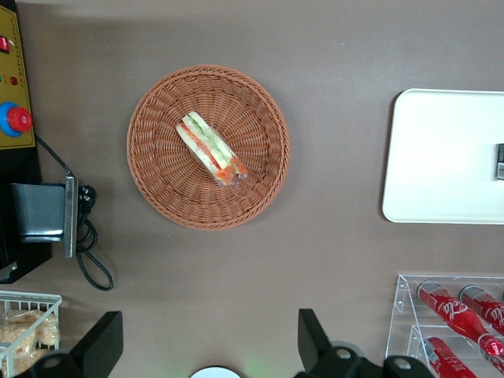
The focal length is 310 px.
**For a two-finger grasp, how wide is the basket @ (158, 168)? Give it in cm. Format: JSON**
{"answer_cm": 29.1}

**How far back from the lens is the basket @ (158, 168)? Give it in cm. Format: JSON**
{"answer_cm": 59.2}

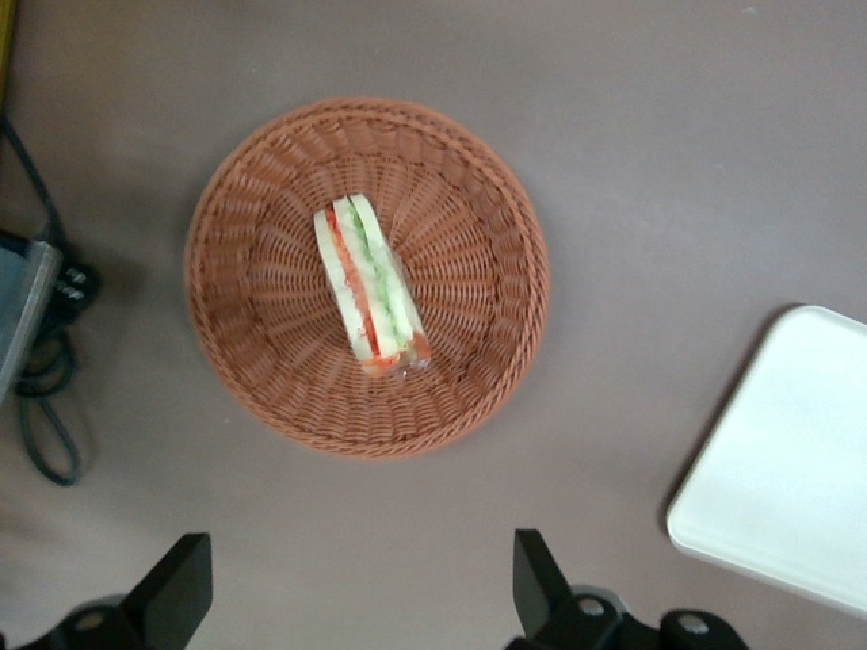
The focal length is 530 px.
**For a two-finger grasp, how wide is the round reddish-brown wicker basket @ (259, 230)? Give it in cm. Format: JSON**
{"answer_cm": 29.2}

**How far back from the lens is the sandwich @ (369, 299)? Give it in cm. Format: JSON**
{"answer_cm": 37.2}

